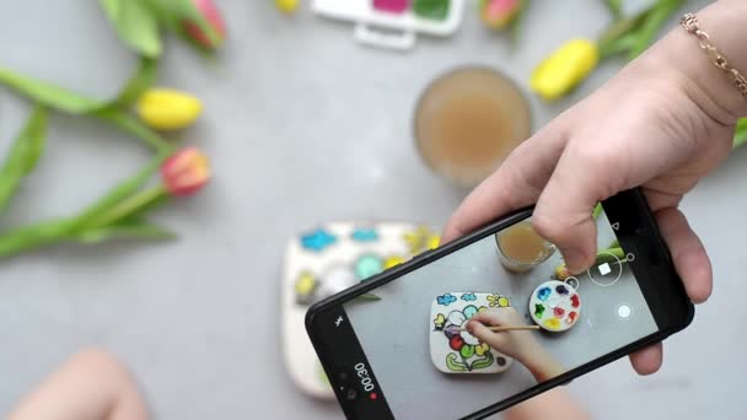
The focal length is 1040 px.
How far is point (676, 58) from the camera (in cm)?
52.6
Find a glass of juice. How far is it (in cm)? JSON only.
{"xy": [469, 123], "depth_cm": 70.1}
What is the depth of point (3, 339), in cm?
73.7
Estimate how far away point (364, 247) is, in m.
0.716
